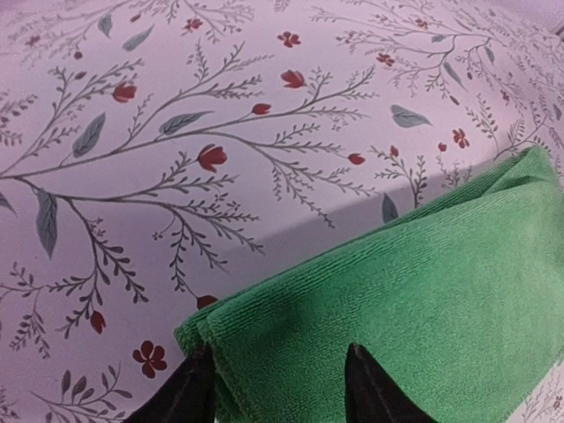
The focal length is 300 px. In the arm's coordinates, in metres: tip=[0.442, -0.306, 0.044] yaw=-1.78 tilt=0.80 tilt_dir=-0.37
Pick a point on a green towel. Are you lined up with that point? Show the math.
Green towel: pixel (449, 293)
Spot straight below the gripper: (273, 352)
Offset right in the image ≈ 0.091 m
Offset up in the image ≈ 0.020 m
Image right, in the arm's axes = (cos(yaw), sin(yaw)) = (cos(-1.78), sin(-1.78)) = (-0.208, -0.978)
Image up, in the arm's axes = (-sin(yaw), cos(yaw)) = (0.978, -0.208)
Move = offset right · image right + offset up · image up = 0.091 · (-0.208, -0.978) + 0.020 · (0.978, -0.208) = (0.001, -0.093) m
Target = tip + move = (0.442, -0.306) + (0.001, -0.093) = (0.443, -0.399) m
Distance to move = √(0.001² + (-0.093)²) = 0.093 m
Lined up (within 0.02 m)? 0.093 ≥ 0.02, so no
